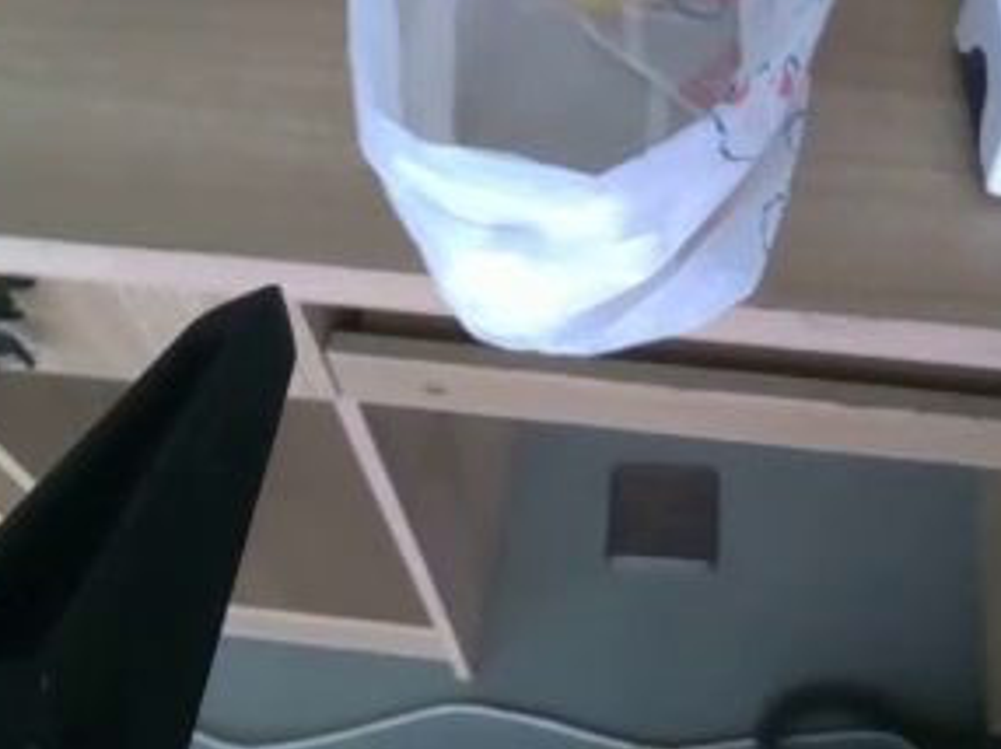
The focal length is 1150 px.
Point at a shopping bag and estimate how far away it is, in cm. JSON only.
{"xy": [551, 103], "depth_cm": 54.1}
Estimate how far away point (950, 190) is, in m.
0.520
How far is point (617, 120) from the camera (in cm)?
53.8
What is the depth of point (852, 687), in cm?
111.3
